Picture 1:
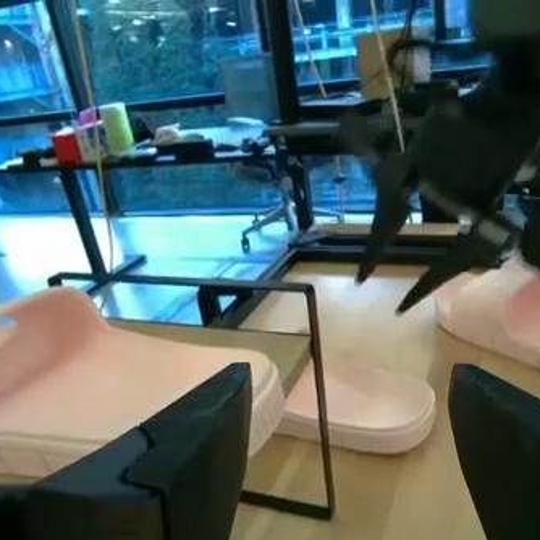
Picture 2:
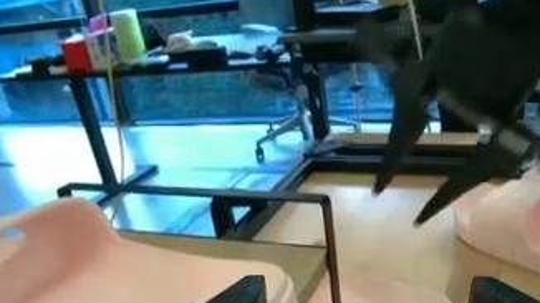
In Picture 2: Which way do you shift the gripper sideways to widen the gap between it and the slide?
right
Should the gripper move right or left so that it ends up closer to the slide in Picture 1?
left
